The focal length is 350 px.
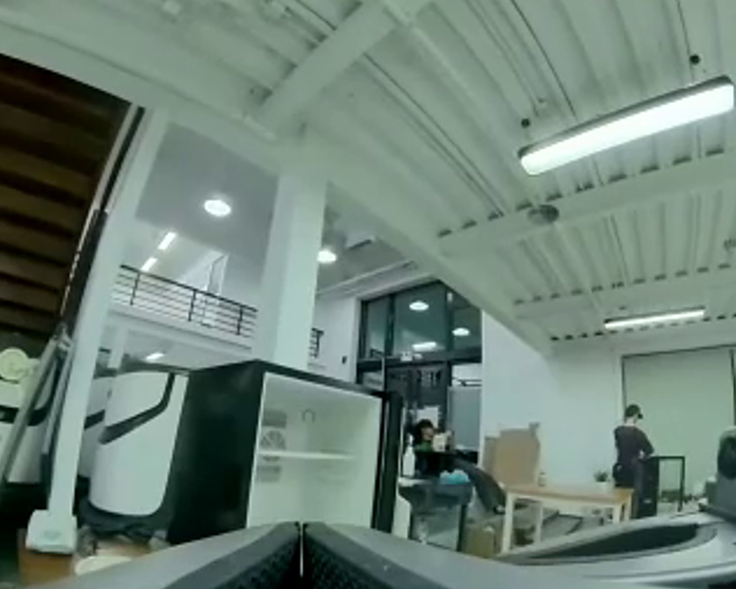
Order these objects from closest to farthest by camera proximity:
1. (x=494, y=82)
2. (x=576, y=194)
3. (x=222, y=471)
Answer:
(x=222, y=471), (x=494, y=82), (x=576, y=194)

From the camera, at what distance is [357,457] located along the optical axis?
1228mm

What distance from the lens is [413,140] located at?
11.105ft

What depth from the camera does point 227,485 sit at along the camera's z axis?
0.846 m

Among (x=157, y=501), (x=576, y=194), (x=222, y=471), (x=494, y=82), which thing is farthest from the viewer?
(x=576, y=194)

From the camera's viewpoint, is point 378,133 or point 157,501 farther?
point 378,133

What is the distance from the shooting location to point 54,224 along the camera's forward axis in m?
2.712

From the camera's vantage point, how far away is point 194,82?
2424 mm

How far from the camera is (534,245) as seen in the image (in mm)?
4883

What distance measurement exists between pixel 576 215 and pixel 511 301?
9.946 feet

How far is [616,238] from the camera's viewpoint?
4.494m

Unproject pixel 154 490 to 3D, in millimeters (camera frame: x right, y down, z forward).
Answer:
(-1489, 1371, 1928)

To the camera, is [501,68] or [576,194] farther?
[576,194]

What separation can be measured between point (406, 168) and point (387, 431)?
310.3 centimetres

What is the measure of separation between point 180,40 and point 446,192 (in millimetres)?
2994

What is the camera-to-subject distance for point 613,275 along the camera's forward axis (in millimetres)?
5399

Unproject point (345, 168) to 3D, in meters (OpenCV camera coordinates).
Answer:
(-0.197, -1.269, 3.527)

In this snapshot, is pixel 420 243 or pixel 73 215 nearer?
pixel 73 215

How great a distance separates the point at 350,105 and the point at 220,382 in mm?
2797

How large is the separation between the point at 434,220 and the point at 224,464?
4.123m

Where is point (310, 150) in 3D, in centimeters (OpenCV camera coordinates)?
(-49.5, -136.0, 321.1)

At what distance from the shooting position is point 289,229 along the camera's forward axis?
282.1 cm

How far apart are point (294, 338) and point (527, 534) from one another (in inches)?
207.56
